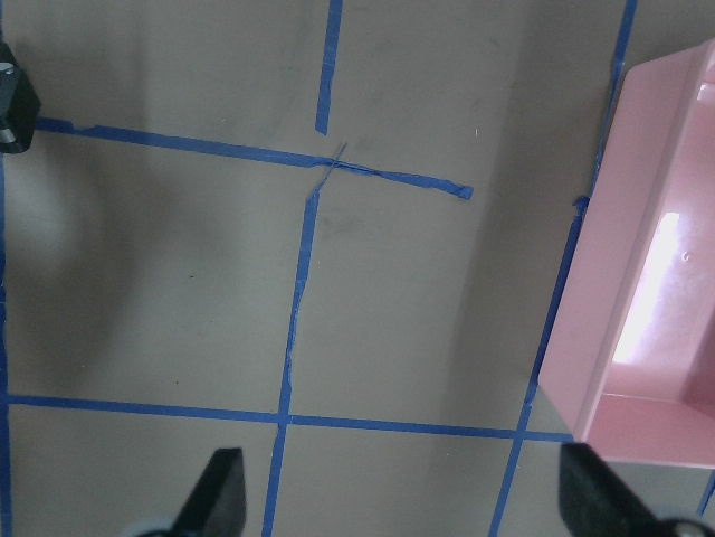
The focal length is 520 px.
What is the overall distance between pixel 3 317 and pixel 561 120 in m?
0.492

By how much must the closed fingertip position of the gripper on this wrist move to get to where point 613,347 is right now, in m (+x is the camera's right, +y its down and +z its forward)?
(0.179, 0.000, 0.228)

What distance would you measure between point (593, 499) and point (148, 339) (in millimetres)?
400

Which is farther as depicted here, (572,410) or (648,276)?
(648,276)

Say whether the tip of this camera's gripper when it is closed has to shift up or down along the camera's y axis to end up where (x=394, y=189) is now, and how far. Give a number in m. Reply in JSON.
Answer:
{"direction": "up", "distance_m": 0.125}

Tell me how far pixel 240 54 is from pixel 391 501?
43.2 centimetres

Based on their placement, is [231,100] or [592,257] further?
[592,257]

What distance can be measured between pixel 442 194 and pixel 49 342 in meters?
0.355

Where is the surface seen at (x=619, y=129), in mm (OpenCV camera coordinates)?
(215, -116, 427)

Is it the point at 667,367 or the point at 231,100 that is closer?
the point at 231,100

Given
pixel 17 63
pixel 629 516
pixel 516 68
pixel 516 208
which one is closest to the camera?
pixel 629 516

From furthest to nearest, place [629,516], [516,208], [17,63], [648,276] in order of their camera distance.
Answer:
[648,276], [516,208], [17,63], [629,516]

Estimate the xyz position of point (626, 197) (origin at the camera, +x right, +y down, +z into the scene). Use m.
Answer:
(0.207, -0.056, 0.401)

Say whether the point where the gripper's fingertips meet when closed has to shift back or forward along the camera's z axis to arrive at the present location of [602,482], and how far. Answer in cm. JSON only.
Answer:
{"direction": "back", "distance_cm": 3.9}

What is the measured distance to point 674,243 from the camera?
476 millimetres

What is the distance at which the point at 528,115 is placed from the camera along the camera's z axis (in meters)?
0.432

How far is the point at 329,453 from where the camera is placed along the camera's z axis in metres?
0.495

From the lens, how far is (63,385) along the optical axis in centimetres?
44.8

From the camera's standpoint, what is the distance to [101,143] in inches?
15.74

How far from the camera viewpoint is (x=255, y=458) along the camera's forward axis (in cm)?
48.7

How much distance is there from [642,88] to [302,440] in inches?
16.38

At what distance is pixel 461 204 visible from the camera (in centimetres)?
44.5

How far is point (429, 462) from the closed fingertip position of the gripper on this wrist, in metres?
0.379

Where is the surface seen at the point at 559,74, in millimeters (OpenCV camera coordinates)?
(164, -161, 425)

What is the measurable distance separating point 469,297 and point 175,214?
262 mm

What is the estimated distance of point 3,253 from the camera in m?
0.413

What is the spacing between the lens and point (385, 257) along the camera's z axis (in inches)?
17.74
